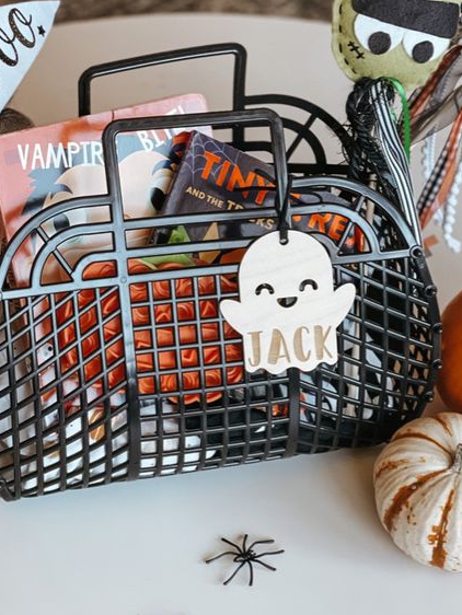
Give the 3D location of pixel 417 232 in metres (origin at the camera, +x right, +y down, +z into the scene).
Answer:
(0.14, -0.06, 0.89)

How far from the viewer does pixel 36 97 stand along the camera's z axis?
1269 mm

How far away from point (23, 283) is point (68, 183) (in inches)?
3.2

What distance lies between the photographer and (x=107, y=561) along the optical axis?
891 millimetres

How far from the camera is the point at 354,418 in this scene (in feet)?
3.05

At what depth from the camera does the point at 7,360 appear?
832mm

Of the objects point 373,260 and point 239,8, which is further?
point 239,8

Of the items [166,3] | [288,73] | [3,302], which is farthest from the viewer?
[166,3]

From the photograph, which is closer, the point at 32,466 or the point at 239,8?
the point at 32,466

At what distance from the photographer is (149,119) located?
782 millimetres

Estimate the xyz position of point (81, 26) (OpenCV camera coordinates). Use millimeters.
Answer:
(-174, -327, 1373)

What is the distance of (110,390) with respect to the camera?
847 millimetres

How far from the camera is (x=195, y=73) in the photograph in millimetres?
1321

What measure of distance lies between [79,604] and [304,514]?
19 centimetres

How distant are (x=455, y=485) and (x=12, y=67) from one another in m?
0.45

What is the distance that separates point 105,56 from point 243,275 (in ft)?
1.96

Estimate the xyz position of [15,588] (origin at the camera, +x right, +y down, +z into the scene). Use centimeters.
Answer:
(-16, 21, 87)

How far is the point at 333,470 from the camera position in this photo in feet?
3.18

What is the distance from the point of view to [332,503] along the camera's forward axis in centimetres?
95

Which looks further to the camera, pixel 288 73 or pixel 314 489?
pixel 288 73

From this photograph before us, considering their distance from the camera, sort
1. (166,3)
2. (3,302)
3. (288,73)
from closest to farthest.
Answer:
1. (3,302)
2. (288,73)
3. (166,3)

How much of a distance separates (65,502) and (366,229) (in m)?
0.32

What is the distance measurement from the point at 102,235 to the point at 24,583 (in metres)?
0.27
